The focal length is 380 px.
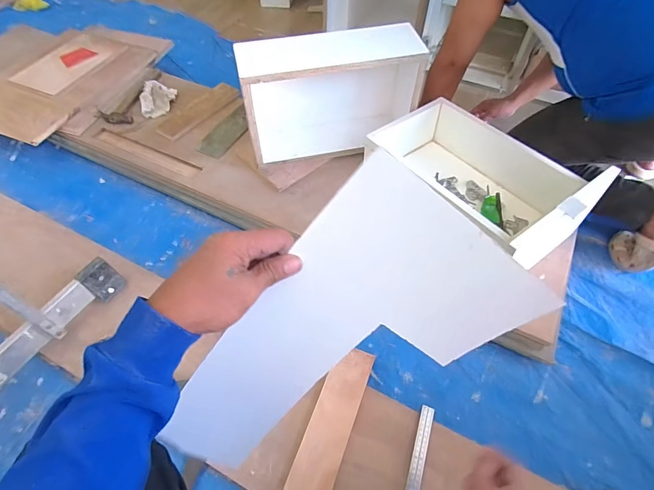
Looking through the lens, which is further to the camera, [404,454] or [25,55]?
[25,55]

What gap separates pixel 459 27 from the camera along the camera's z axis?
96.8 cm

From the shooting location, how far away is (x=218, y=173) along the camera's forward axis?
1.09 meters

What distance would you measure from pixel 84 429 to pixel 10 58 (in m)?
1.71

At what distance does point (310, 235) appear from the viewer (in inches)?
13.81

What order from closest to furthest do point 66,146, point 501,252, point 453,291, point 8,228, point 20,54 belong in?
1. point 501,252
2. point 453,291
3. point 8,228
4. point 66,146
5. point 20,54

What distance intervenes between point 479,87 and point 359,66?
0.95m

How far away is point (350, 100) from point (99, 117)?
2.631 ft

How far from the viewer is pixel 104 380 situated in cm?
27.1

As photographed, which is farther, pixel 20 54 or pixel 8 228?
pixel 20 54

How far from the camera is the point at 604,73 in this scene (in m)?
0.78

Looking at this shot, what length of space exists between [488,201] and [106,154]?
1127 millimetres

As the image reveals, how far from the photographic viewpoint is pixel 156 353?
0.941ft

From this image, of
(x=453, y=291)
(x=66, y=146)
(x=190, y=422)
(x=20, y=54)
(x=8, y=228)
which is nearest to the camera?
(x=453, y=291)

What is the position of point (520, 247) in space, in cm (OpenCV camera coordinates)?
(35.5, 0.6, 69.3)

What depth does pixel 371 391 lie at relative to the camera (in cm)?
79.0

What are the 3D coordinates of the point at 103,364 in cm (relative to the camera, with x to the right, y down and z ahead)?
(-16.1, 8.6, 27.2)

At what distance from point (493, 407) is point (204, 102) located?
3.879 ft

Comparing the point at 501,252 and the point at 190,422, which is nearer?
the point at 501,252

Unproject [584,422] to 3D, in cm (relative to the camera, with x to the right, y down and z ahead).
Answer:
(53.8, 37.1, 78.0)

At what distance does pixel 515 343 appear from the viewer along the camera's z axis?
854 millimetres

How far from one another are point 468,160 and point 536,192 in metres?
0.21

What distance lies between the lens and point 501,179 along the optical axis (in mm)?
1042
